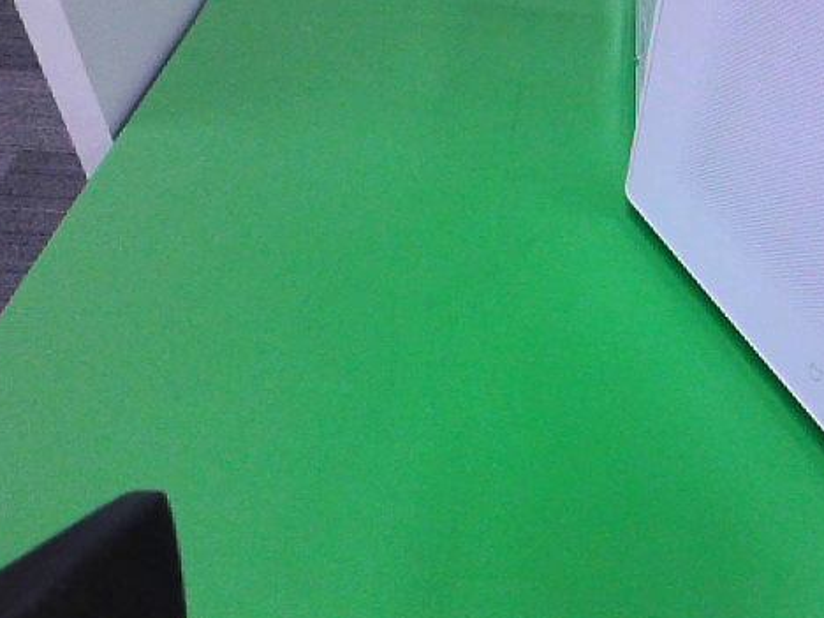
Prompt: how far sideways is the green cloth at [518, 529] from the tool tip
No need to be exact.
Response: 3 mm left.

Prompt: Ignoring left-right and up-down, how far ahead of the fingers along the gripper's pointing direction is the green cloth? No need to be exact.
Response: 246 mm.

